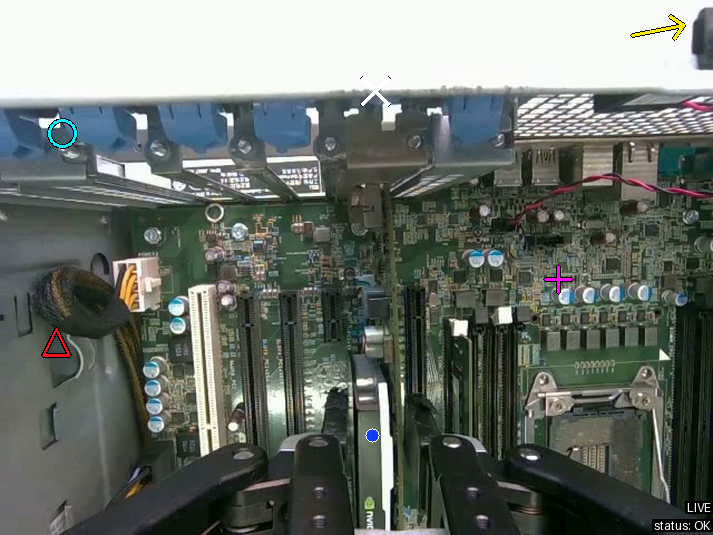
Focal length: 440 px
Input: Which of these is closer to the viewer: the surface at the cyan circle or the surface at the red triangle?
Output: surface at the cyan circle
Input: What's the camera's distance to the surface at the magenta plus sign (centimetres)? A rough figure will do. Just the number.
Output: 22
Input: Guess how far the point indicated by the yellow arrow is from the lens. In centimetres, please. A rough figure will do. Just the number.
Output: 7
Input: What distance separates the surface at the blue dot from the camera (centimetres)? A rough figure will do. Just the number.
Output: 15
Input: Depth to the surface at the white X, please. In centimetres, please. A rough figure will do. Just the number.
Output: 7
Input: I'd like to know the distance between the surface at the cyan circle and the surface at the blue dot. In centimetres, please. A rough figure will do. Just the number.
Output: 12
